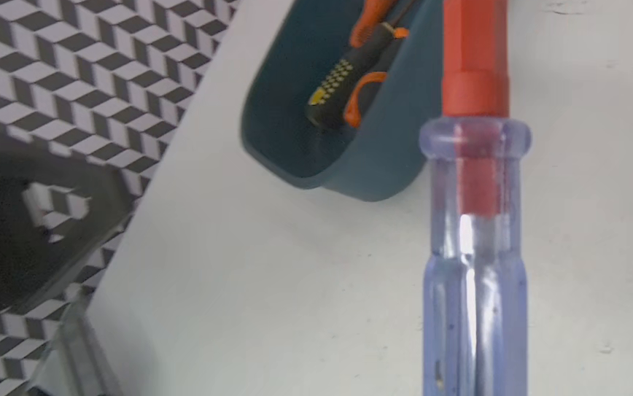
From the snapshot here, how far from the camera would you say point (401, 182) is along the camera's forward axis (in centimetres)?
31.7

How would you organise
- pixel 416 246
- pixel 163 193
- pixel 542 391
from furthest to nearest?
pixel 163 193, pixel 416 246, pixel 542 391

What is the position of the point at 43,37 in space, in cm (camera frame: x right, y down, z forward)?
(-27.1, -15.8, 58.7)

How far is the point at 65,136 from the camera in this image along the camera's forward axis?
0.626m

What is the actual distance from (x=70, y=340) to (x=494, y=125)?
2.156 ft

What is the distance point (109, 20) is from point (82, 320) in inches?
12.44

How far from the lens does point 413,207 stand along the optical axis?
0.309 meters

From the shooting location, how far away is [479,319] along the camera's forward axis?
70 mm

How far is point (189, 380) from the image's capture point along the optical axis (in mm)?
436

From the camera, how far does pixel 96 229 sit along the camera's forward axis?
194 mm

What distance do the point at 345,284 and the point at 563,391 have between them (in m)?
0.160

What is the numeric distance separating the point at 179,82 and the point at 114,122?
84 millimetres

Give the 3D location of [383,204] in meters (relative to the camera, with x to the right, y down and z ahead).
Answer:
(0.048, 0.004, 0.329)

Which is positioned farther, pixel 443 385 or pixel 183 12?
pixel 183 12

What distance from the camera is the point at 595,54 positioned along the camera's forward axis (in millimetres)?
239

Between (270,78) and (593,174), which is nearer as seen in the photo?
(593,174)

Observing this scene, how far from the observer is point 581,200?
22.1 cm

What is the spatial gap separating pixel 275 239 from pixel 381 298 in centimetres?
12.8

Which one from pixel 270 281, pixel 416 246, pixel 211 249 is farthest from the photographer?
pixel 211 249

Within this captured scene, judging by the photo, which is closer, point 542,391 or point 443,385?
point 443,385

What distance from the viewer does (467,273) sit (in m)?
0.071

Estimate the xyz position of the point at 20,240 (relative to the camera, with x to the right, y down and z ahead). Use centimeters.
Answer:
(-10.1, 1.3, 20.9)

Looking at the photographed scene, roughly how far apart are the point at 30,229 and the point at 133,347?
0.349 meters
